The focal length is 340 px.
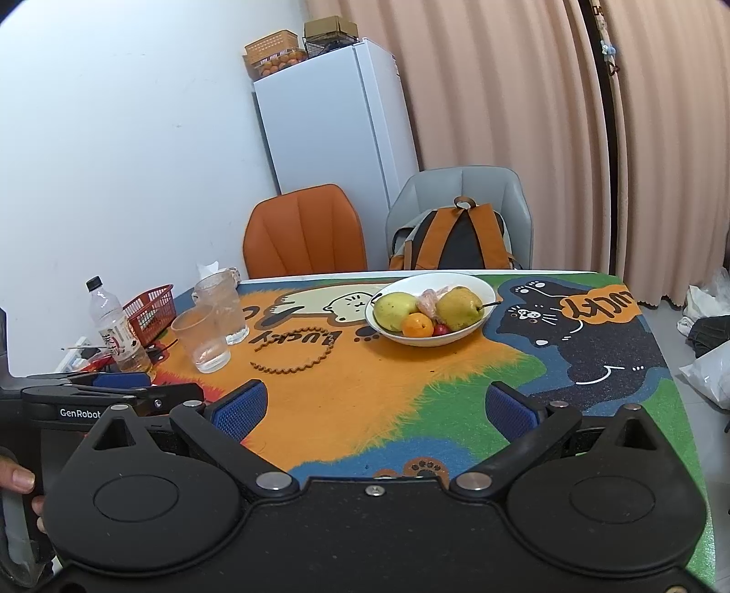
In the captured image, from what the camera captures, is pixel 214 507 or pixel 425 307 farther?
pixel 425 307

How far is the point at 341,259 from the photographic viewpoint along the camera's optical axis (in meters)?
1.313

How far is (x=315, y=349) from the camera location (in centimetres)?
54.3

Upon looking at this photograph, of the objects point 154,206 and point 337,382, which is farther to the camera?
point 154,206

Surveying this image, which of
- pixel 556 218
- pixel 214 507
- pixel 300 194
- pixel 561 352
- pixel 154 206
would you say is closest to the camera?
pixel 214 507

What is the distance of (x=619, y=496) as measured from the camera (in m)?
0.042

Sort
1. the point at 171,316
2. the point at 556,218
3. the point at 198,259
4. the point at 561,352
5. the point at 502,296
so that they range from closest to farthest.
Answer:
the point at 561,352, the point at 502,296, the point at 171,316, the point at 198,259, the point at 556,218

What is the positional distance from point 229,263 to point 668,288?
224.8cm

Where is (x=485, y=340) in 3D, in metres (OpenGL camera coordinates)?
(0.159, -0.059, -0.471)

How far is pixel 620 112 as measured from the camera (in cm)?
108.4

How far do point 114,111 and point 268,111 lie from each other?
2.283 ft

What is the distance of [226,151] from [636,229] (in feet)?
6.281

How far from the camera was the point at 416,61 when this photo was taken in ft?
4.430

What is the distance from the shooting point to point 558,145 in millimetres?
1317

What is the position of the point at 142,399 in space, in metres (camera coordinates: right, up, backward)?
(-0.142, -0.061, -0.165)

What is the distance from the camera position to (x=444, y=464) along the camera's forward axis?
0.308 m

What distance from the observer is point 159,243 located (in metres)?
0.910

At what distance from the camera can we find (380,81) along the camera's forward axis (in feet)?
3.725

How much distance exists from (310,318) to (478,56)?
146.7cm

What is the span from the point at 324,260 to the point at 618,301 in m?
1.078

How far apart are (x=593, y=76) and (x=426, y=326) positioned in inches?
59.52

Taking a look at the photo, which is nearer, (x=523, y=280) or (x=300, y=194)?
(x=523, y=280)

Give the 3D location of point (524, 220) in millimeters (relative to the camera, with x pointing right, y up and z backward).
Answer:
(414, 223, -870)
